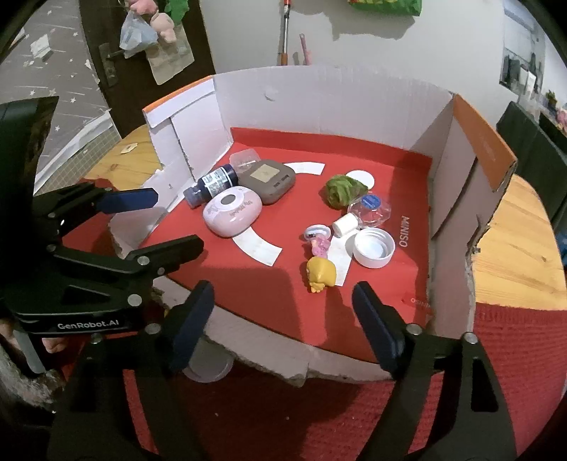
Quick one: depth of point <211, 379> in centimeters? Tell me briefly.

Close to 11.3 centimetres.

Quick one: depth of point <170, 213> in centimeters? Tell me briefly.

Close to 22.0 centimetres.

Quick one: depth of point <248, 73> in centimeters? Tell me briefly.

Close to 20.6 centimetres.

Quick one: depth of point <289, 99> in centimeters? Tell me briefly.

Close to 21.6 centimetres.

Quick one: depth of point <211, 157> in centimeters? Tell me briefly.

Close to 26.8 centimetres.

